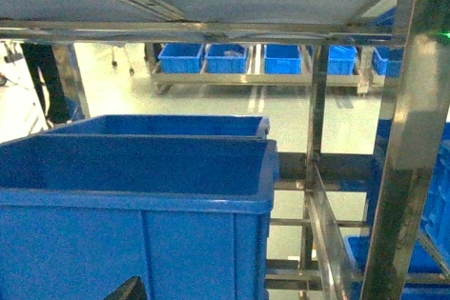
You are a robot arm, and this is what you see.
tool tip to the crate at (122,214) along axis: 272mm
lateral correction for the crate at (122,214): 169mm left
